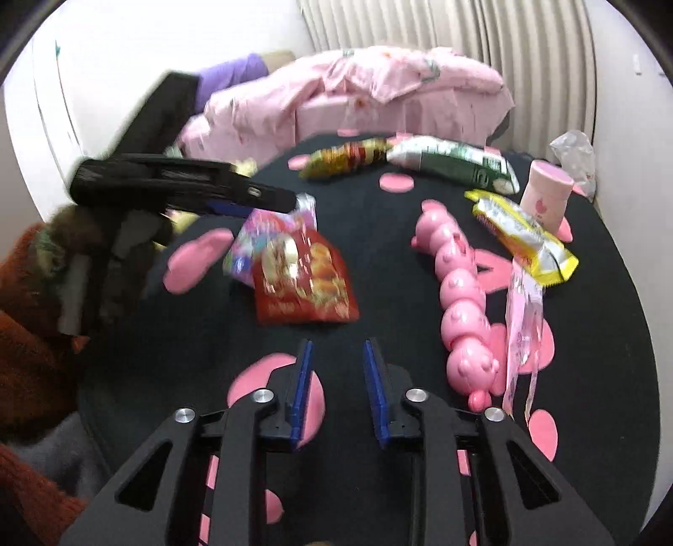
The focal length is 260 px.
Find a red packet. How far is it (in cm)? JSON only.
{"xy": [302, 283], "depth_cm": 17.0}
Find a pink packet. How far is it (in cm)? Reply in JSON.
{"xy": [524, 294], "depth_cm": 13.3}
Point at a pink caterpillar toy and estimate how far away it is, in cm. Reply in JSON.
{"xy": [473, 368], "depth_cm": 10.7}
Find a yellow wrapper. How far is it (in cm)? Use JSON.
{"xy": [538, 251], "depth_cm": 15.9}
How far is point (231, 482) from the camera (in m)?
0.04
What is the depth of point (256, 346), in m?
0.16
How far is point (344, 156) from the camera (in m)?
0.30
